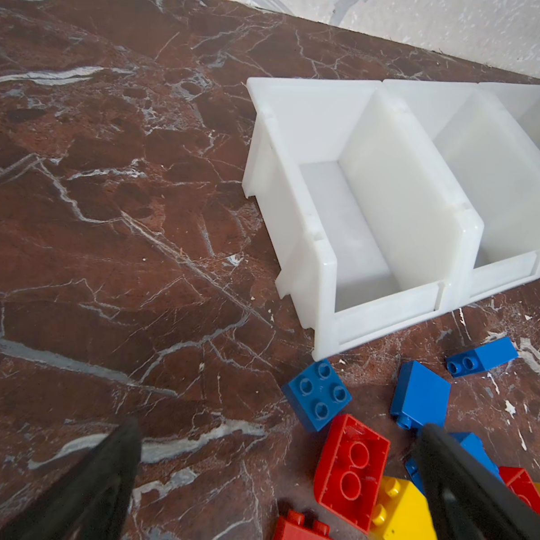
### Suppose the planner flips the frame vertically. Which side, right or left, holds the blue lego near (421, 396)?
Right.

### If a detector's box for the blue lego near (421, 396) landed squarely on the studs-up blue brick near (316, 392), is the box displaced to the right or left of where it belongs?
Left.

